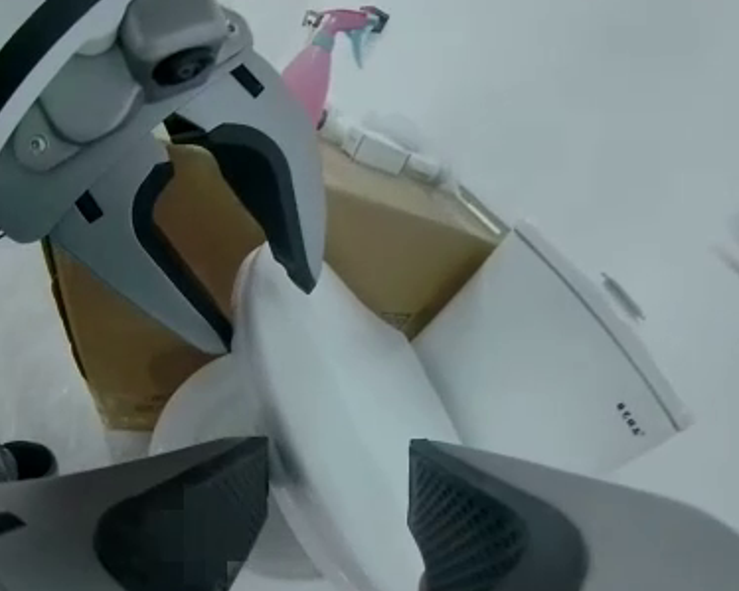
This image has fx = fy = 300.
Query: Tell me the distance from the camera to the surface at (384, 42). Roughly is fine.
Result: 1197 mm.
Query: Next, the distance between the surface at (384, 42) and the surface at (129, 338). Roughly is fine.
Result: It's about 1599 mm.
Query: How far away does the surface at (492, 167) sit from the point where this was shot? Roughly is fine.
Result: It's about 750 mm away.
